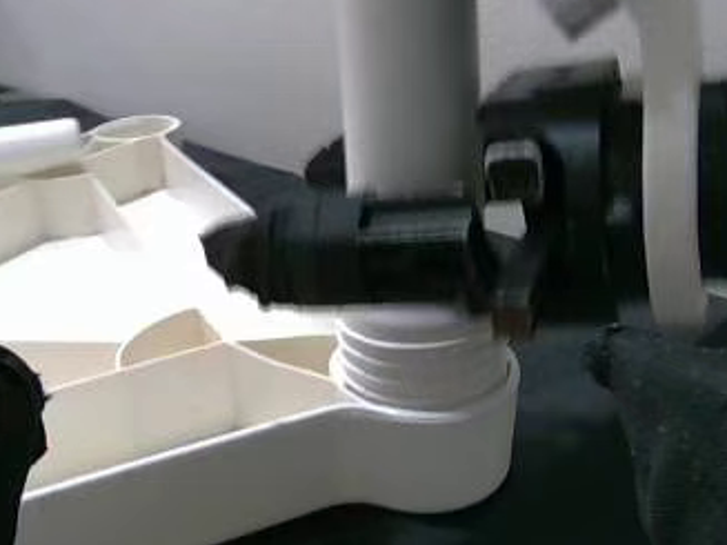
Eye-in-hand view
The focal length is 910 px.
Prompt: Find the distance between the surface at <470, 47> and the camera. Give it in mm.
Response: roughly 233 millimetres

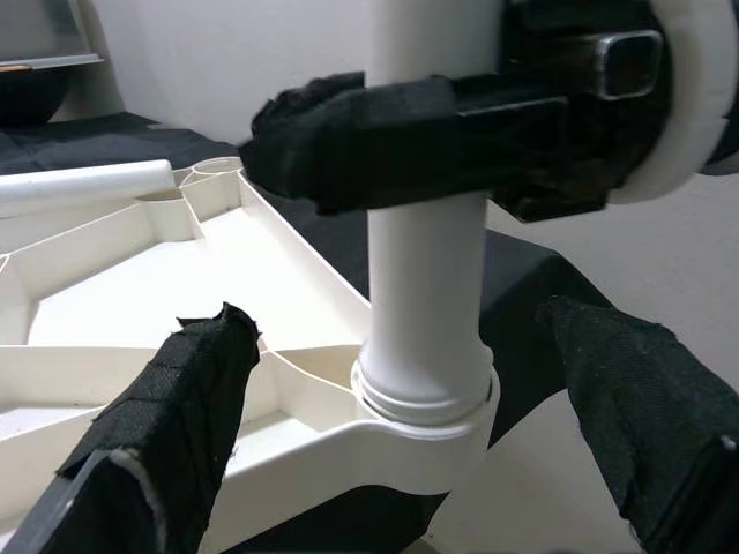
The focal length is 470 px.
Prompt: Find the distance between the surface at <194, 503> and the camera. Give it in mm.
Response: roughly 74 millimetres

